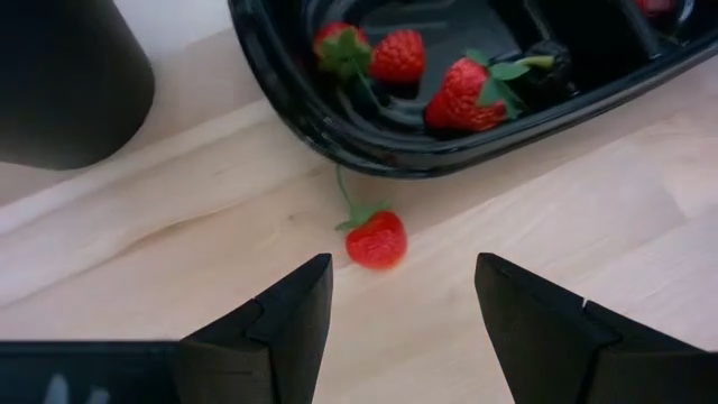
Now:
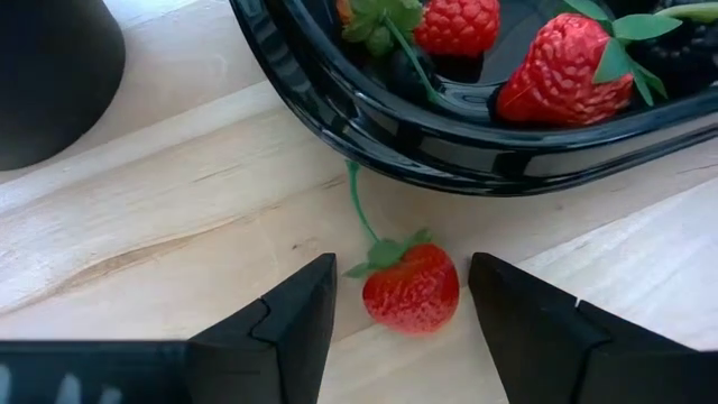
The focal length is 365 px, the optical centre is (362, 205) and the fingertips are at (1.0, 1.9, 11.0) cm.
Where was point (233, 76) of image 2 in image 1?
[239, 95]
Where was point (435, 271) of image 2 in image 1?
[391, 226]
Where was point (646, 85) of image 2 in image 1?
[513, 106]
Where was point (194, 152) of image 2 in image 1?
[211, 153]
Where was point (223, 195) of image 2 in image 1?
[235, 183]
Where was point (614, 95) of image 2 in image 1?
[493, 113]
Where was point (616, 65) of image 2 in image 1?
[492, 95]
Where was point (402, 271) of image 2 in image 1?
[370, 226]
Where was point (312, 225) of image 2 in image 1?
[302, 202]
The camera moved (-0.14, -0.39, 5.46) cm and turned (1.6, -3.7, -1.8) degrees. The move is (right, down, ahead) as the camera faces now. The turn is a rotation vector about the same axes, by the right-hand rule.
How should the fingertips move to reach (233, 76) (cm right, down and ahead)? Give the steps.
Same point in image 1: (239, 95)
Lens distortion: small
Without the rotation = (239, 95) rotated by (-1.6, 3.7, 1.8) degrees = (269, 105)
Parallax in x = 269 - 233 = 36 px
Pixels from centre = 269 - 362 = -93 px
Depth = (focal length × move right - pixels from centre × move ahead) / parallax = (365 × (-0.14) - (-93) × 5.46) / 36 = (-51.1 - (-507.78)) / 36 = 456.68 / 36 = 12.7 cm
Right of the camera = (x - centre x) × depth / focal length = (233 - 362) × 12.7 / 365 = -4.5 cm
Down from the camera = (y - centre y) × depth / focal length = (76 - 205) × 12.7 / 365 = -4.5 cm
From the fingertips = (right, down, depth) - fingertips = (-4.5, -4.5, 12.7) - (1.0, 1.9, 11.0) = (-5.5, -6.4, 1.7) cm
Between the fingers? no
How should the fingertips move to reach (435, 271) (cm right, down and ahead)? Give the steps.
Same point in image 1: (391, 226)
Lens distortion: small
Without the rotation = (391, 226) rotated by (-1.6, 3.7, 1.8) degrees = (414, 238)
Parallax in y = 238 - 271 = -33 px
Pixels from centre = 238 - 205 = 33 px
Depth = (focal length × move down - pixels from centre × move ahead) / parallax = (365 × (-0.39) - 33 × 5.46) / (-33) = (-142.35 - 180.18) / (-33) = -322.53 / (-33) = 9.8 cm
Right of the camera = (x - centre x) × depth / focal length = (435 - 362) × 9.8 / 365 = 2.0 cm
Down from the camera = (y - centre y) × depth / focal length = (271 - 205) × 9.8 / 365 = 1.8 cm
From the fingertips = (right, down, depth) - fingertips = (2.0, 1.8, 9.8) - (1.0, 1.9, 11.0) = (1.0, -0.1, -1.2) cm
Between the fingers? yes
